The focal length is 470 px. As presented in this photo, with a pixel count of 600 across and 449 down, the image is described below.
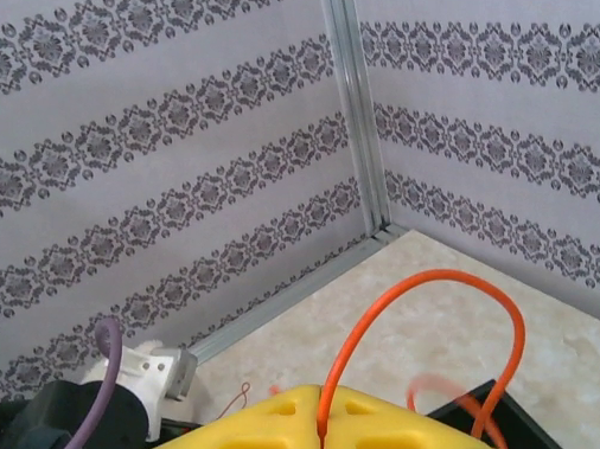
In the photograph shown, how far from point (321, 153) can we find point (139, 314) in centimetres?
41.6

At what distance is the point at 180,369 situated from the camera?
41.4cm

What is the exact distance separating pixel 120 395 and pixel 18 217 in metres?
0.411

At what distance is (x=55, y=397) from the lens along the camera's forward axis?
28.2cm

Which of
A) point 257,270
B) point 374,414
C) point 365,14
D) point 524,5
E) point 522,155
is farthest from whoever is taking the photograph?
point 257,270

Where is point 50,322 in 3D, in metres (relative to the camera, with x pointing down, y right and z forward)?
(0.144, -0.365, 0.686)

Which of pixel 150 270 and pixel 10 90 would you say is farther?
pixel 150 270

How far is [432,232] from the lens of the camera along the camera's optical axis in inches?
33.75

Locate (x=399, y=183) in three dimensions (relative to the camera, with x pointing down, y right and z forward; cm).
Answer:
(-7.7, 18.6, 87.3)

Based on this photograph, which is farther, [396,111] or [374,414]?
[396,111]

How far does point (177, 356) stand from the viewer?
1.354ft

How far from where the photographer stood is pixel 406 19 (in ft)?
2.192

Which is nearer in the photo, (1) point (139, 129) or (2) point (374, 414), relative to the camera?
(2) point (374, 414)

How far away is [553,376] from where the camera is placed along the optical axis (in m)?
0.557

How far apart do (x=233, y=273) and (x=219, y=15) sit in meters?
0.415

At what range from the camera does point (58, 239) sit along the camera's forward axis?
2.146 feet

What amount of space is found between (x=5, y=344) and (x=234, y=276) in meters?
0.354

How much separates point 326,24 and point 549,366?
60.2 cm

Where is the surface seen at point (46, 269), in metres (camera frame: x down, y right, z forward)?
(0.063, -0.355, 0.660)

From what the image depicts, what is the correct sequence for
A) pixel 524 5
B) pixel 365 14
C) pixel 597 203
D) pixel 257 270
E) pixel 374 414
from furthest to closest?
pixel 257 270 > pixel 365 14 > pixel 597 203 > pixel 524 5 > pixel 374 414

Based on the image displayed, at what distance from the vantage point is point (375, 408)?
0.078m

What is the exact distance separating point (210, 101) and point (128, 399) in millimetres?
490

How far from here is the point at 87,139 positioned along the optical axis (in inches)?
24.80
